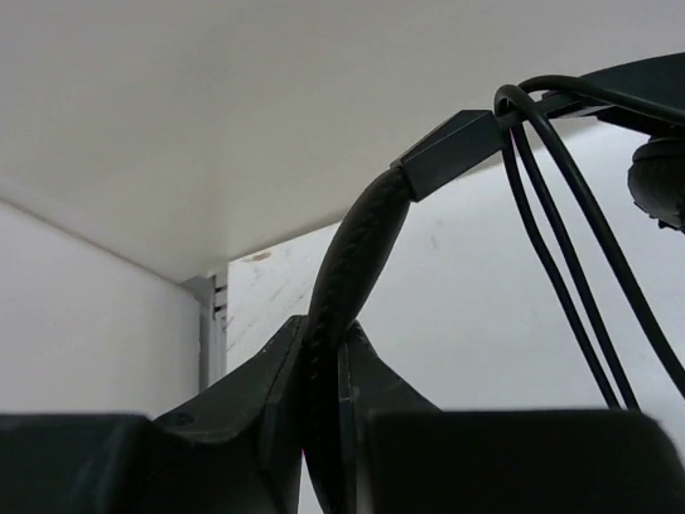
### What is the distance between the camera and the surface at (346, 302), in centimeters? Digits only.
10.9

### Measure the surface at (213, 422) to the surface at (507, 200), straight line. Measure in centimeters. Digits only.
48.6

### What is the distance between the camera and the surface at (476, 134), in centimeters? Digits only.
11.0

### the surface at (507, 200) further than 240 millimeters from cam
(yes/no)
yes

